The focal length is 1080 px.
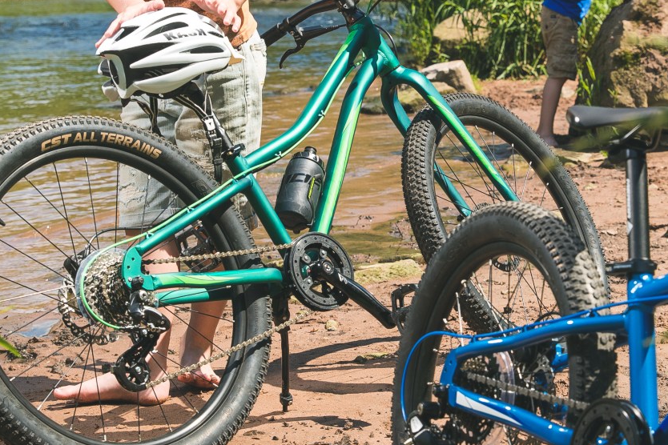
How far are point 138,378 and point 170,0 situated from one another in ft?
4.11

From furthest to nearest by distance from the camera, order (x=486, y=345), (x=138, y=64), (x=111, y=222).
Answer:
(x=111, y=222), (x=138, y=64), (x=486, y=345)

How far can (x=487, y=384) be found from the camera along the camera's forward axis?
8.07ft

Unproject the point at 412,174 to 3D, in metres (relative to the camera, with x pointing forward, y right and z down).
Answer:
(3.63, 0.27, -0.16)

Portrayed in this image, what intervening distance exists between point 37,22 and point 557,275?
22422 millimetres

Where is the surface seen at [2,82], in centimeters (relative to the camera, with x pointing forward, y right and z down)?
(1338, -400, -171)

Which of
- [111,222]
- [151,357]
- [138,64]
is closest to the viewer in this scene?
[138,64]

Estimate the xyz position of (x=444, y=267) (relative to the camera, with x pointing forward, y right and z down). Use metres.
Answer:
(2.57, 0.26, 0.11)

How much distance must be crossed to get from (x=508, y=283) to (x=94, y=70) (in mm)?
12733

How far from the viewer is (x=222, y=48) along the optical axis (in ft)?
10.4

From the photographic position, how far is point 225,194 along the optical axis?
3237 mm

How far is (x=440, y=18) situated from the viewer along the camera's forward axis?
11.5m

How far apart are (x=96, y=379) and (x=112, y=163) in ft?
2.40

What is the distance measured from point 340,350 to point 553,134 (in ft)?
13.5

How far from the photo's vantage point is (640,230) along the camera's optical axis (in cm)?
212

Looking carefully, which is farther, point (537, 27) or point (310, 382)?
point (537, 27)

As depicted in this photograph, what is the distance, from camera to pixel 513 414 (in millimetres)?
2330

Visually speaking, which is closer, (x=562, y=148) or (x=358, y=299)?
(x=358, y=299)

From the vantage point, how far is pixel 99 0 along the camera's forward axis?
3007 centimetres

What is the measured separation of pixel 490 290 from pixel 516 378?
64cm

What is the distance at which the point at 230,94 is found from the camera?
3671mm

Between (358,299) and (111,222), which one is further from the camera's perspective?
(111,222)

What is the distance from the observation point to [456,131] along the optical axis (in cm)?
372
